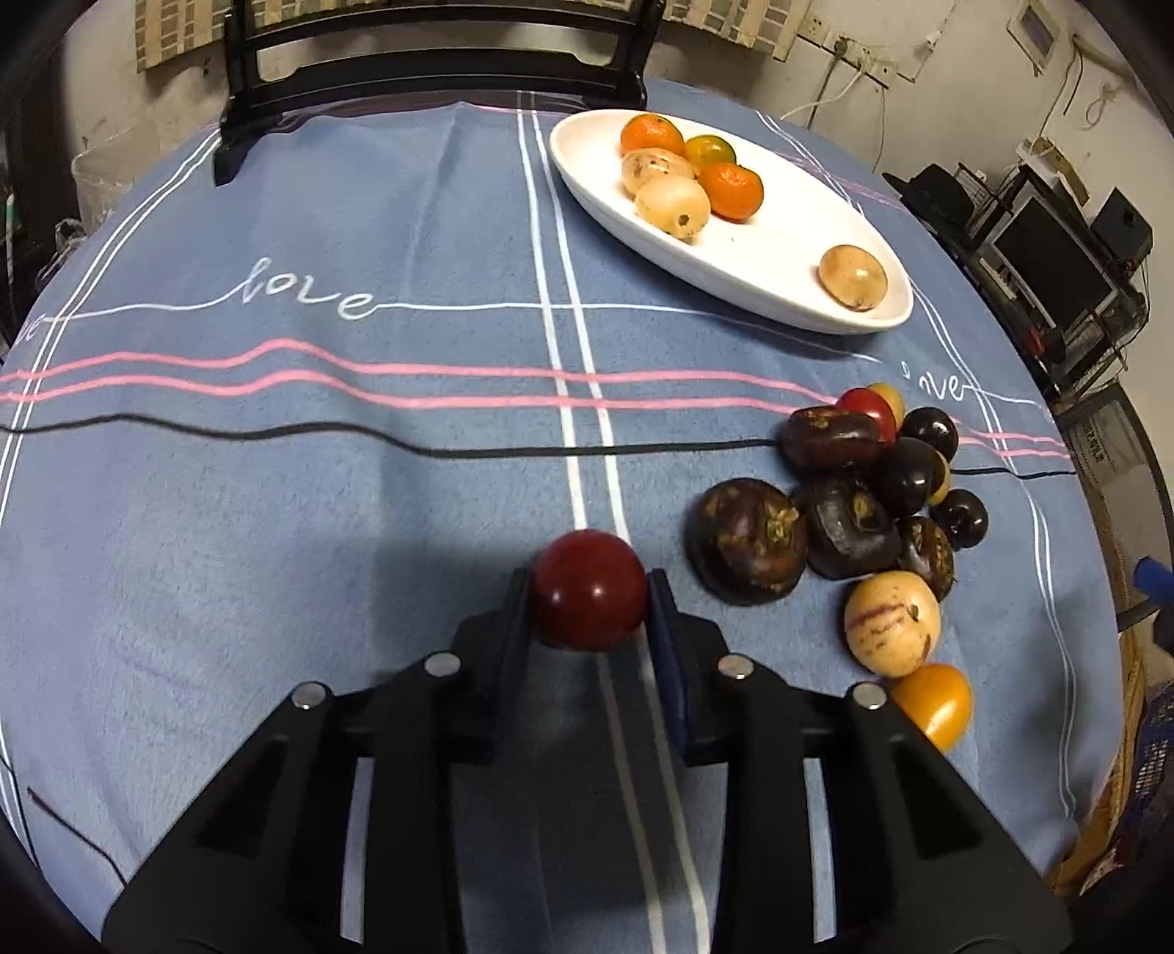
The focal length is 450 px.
- To approach the dark red tomato at 589,591 from the side away from the yellow tomato at 936,705, do I come in from the left or right, in the camera view?
(A) left
(B) right
- (A) left
- Which side of the frame, right or left, would you cut away to lose the dark red tomato at 589,591 while keeping the pale striped fruit at 892,624?
(A) left
(B) right
- (A) left
- If the image centre were the origin and the x-axis pointed right, would the yellow tomato at 936,705's x value be negative or positive?
(A) positive
(B) negative
- (A) positive
